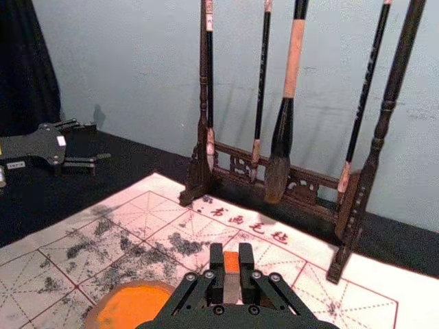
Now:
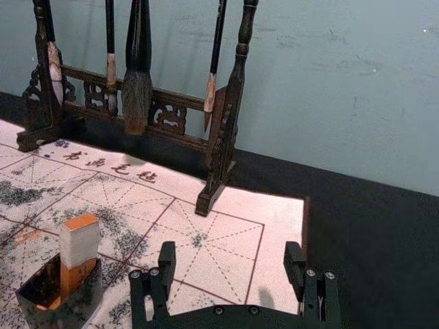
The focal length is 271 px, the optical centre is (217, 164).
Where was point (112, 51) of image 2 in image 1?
[258, 137]
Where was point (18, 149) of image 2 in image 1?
[179, 203]
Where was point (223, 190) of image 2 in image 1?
[351, 258]
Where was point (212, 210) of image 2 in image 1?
[343, 278]
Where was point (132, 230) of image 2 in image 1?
hidden
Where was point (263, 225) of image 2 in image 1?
[396, 302]
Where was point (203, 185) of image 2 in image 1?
[331, 250]
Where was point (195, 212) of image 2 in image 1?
[327, 279]
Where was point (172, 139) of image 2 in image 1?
[304, 208]
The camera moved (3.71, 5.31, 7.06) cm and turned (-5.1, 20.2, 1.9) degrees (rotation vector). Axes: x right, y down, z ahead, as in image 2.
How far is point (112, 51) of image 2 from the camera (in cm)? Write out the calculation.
In image 1: (258, 137)
Lens distortion: small
Corrected for the turn = (258, 137) rotated by (5.1, -20.2, -1.9) degrees = (160, 112)
Shift in y = 112 - 51 = 61 px
Pixels from centre = 112 - 164 = -52 px
Depth = (focal length · move down - pixels from centre · move ahead) / shift = (271 · 5.31 - (-52) · 7.06) / 61 = (1439.01 - (-367.12)) / 61 = 1806.13 / 61 = 29.6 cm
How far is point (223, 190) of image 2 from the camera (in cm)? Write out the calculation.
In image 1: (351, 258)
Lens distortion: small
Corrected for the turn = (351, 258) rotated by (5.1, -20.2, -1.9) degrees = (246, 221)
Shift in y = 221 - 190 = 31 px
Pixels from centre = 221 - 164 = 57 px
Depth = (focal length · move down - pixels from centre · move ahead) / shift = (271 · 5.31 - 57 · 7.06) / 31 = (1439.01 - 402.42) / 31 = 1036.59 / 31 = 33.4 cm
